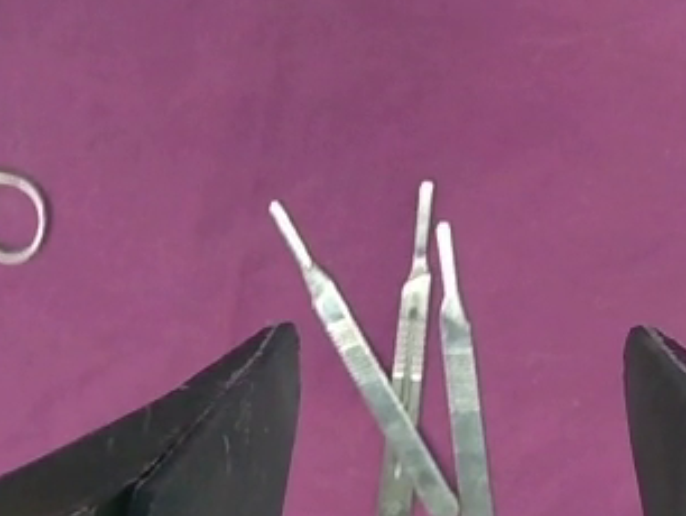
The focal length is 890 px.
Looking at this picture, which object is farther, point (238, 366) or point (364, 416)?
point (364, 416)

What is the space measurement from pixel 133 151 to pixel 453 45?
101mm

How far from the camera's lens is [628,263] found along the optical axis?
26.2 centimetres

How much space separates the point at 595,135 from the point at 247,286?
0.117 m

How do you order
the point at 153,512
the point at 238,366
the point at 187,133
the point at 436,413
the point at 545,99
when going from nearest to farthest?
the point at 153,512 < the point at 238,366 < the point at 545,99 < the point at 187,133 < the point at 436,413

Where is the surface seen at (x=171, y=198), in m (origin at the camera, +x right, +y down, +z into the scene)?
(-0.051, -0.018, 0.277)

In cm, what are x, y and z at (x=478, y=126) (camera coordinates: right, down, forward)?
(3.9, -3.8, 25.3)

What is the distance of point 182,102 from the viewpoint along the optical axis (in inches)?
10.42

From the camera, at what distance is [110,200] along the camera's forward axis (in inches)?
11.06

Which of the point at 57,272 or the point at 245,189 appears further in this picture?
the point at 57,272

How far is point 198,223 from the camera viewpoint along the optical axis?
279 millimetres

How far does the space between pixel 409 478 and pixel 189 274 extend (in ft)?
0.331

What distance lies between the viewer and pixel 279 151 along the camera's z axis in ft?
0.872

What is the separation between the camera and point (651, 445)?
0.124 metres

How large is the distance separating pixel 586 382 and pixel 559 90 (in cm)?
9.6

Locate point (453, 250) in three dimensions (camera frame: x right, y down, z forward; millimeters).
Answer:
(34, -2, 269)

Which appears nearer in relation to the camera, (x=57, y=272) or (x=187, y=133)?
(x=187, y=133)

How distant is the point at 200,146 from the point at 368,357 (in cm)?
8.4

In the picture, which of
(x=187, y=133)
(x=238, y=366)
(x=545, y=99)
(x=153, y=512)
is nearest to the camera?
(x=153, y=512)

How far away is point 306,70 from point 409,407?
11.4cm

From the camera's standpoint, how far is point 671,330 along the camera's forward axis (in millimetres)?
269

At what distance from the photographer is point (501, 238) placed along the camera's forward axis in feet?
0.871

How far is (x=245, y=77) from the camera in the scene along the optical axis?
10.18 inches
